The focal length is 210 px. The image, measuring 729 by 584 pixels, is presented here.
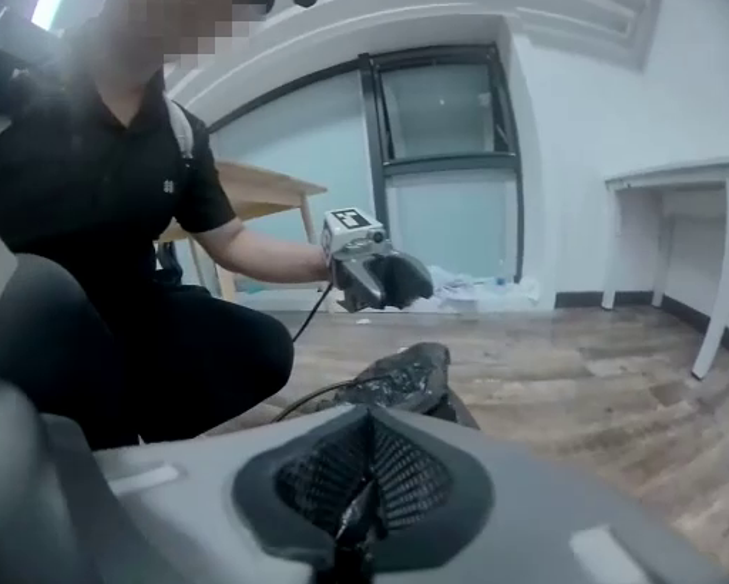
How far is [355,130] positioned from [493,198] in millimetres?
1105

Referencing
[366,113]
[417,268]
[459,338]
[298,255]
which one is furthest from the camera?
[366,113]

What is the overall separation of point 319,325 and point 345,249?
0.942 m

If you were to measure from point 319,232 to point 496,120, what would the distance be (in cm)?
161.7

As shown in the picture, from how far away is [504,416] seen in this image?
45.2 cm

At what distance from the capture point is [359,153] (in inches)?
56.35

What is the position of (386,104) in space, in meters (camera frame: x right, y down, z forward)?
(0.159, -1.445, 1.357)

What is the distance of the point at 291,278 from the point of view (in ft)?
1.342

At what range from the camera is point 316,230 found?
1.683 m

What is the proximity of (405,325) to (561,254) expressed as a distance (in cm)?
100.2

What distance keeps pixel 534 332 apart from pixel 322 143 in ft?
6.127

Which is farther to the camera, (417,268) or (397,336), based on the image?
(397,336)

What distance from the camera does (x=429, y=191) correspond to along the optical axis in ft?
4.521

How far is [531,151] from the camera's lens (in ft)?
3.008

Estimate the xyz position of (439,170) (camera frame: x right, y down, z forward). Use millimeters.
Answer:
(493, -818, 1286)

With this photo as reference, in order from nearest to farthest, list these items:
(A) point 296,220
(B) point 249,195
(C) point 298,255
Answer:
(C) point 298,255, (B) point 249,195, (A) point 296,220

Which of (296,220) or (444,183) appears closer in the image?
(444,183)

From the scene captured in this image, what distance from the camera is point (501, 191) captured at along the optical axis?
4.076ft

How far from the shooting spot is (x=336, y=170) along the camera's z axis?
151.6cm

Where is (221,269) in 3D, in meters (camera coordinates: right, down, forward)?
(-0.501, -0.081, 0.676)

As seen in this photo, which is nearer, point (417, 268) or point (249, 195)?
point (417, 268)

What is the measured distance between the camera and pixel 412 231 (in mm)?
1482

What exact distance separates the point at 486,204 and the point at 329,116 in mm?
1343
